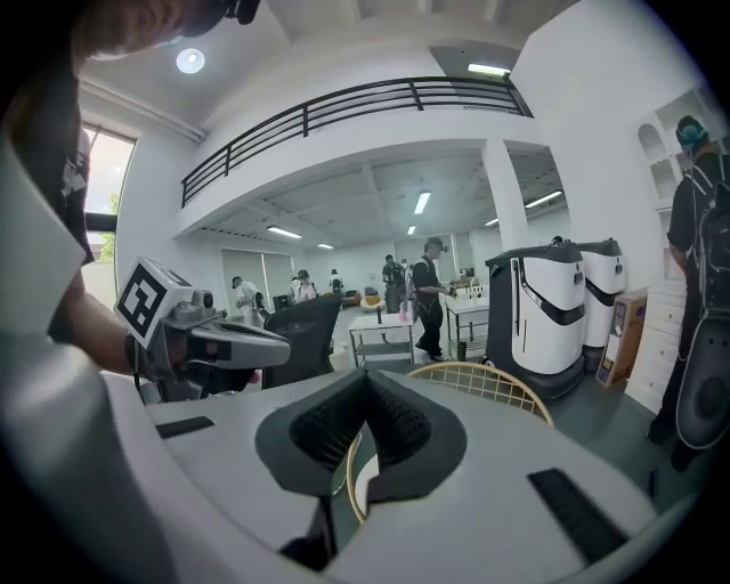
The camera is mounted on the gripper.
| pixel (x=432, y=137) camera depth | 1.410 metres |
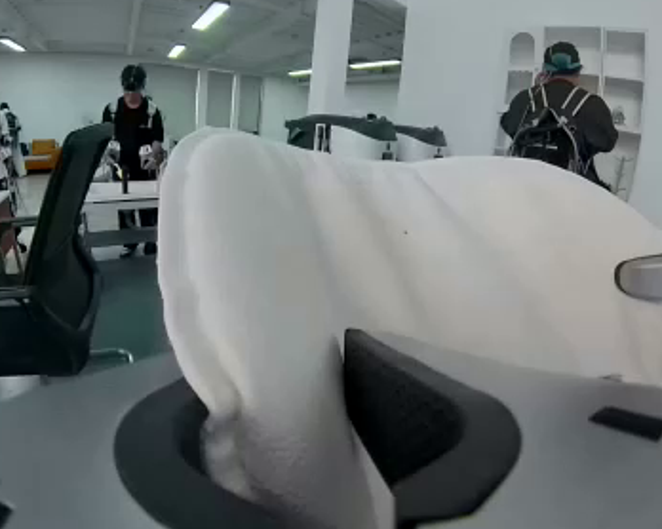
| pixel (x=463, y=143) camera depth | 2.119 metres |
